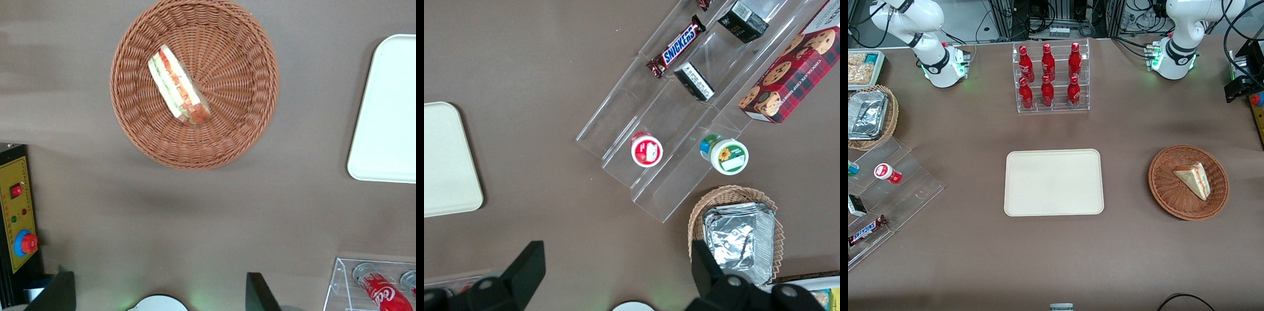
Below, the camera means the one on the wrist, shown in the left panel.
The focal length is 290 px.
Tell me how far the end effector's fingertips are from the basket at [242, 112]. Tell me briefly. It measures 450 mm.
